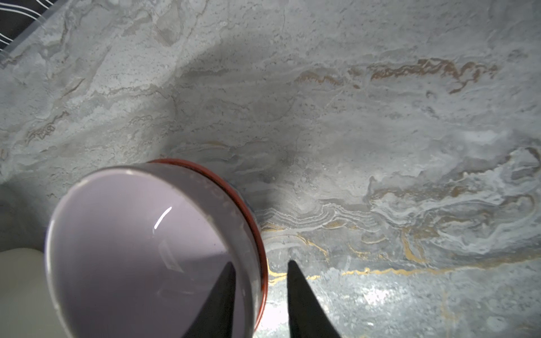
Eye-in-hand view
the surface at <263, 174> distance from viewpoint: 15.8cm
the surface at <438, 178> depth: 12.9cm
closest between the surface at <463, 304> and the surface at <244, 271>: the surface at <244, 271>
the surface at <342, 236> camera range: 14.5cm
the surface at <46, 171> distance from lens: 21.7cm
